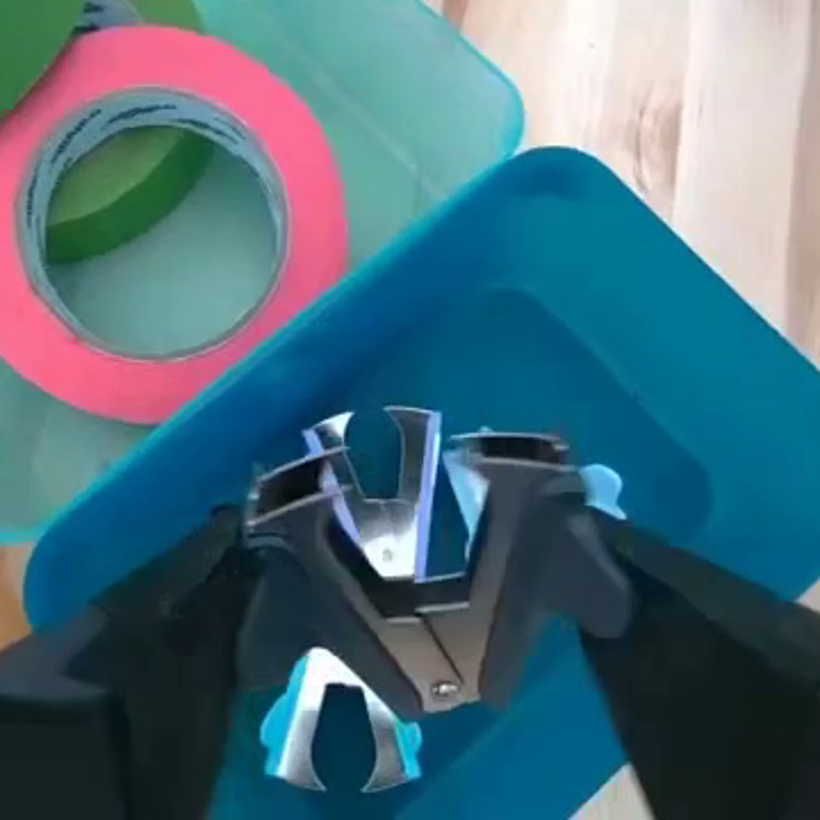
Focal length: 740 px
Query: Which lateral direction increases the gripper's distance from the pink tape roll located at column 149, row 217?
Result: right
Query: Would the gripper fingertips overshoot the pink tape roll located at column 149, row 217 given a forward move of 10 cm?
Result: no
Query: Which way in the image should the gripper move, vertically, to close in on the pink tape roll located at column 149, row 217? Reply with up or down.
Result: up
